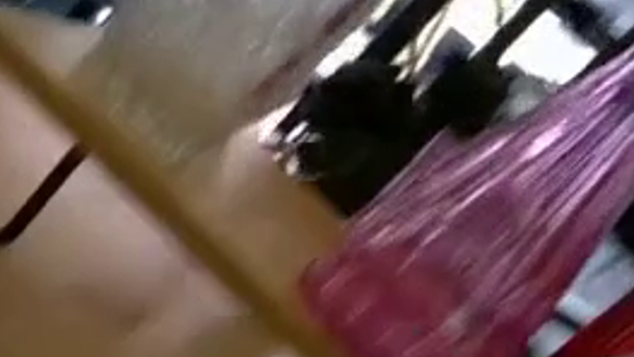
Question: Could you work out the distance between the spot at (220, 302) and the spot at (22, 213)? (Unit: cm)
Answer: Around 20.6 cm

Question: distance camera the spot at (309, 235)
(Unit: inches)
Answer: Around 12.3 in

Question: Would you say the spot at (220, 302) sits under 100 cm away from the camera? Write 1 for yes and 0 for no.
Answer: 1

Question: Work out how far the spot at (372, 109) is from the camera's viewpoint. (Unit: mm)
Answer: Around 604 mm

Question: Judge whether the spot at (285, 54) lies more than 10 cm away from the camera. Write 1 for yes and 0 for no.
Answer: 1

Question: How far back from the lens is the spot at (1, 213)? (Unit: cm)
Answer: Around 45.3 cm

